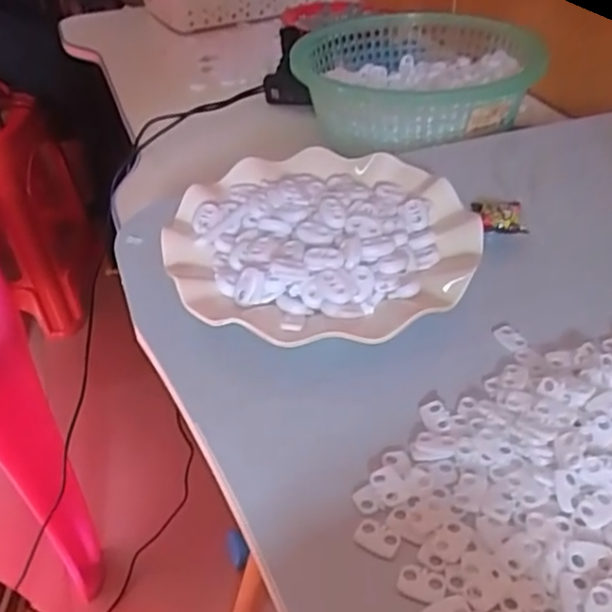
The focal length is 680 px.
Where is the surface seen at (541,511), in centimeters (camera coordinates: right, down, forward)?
(9.6, 8.3, 27.4)

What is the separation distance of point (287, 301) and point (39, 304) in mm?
1282

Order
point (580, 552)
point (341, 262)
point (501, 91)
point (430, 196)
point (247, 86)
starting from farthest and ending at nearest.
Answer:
1. point (247, 86)
2. point (501, 91)
3. point (430, 196)
4. point (341, 262)
5. point (580, 552)

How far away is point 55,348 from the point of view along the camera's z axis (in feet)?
5.049

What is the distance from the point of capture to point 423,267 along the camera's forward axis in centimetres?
38.2

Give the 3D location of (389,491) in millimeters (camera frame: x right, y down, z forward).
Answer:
(35, 79, 288)

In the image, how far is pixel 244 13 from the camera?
1009 millimetres

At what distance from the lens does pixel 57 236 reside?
5.274 ft

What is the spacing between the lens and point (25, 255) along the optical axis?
1.468m

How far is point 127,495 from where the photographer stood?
161.7 cm

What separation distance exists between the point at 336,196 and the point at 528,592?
0.248 m

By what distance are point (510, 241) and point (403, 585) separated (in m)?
0.249

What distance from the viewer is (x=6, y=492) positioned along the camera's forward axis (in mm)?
839

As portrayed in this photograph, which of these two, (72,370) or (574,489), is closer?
(574,489)

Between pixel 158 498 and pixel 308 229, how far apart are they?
1364mm

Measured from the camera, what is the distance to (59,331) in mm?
1532

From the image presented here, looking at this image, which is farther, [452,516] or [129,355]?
[129,355]

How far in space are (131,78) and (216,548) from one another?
27.58 inches

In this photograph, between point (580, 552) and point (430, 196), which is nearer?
point (580, 552)

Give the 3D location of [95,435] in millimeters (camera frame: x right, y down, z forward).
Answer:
(-491, 303, 1599)

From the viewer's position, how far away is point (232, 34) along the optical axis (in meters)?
1.077

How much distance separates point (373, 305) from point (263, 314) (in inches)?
2.31

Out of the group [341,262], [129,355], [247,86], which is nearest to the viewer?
[341,262]
